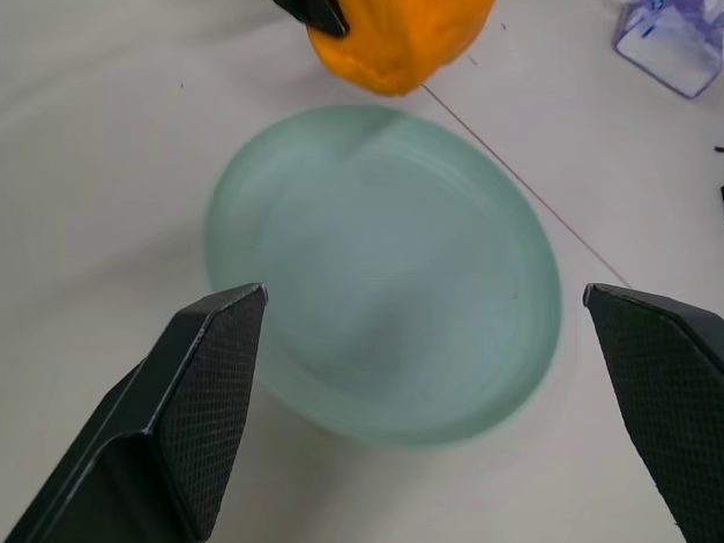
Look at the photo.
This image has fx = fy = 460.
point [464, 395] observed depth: 22.7 cm
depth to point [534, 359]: 24.4 cm
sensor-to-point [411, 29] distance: 17.7 cm
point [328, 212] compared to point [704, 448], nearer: point [704, 448]
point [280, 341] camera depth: 21.3 cm
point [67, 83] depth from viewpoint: 25.4 cm
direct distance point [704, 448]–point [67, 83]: 31.7 cm
